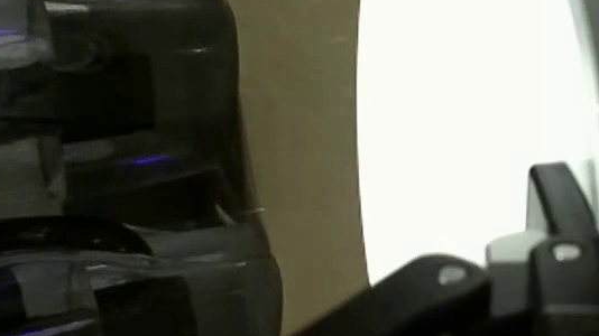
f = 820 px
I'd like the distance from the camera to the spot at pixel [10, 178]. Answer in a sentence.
The depth of the spot at pixel [10, 178] is 0.606 metres.

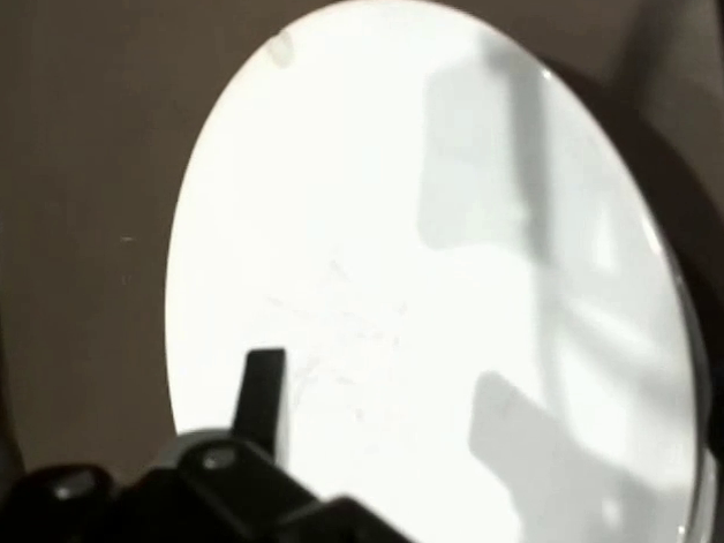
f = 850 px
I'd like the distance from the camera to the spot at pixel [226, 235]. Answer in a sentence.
The depth of the spot at pixel [226, 235] is 0.286 metres.

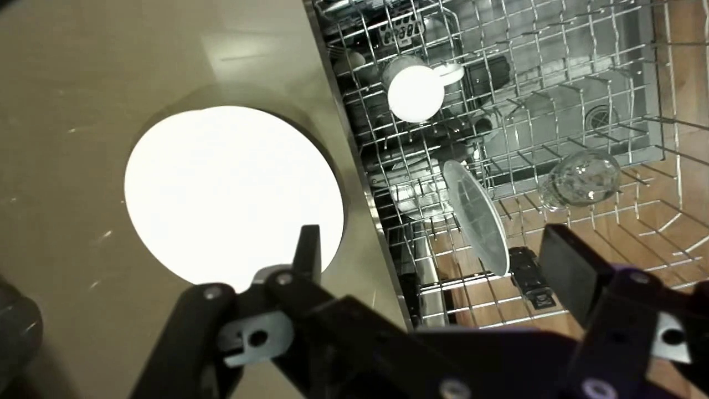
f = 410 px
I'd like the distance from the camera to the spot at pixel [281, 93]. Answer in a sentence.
The depth of the spot at pixel [281, 93] is 0.387 metres.

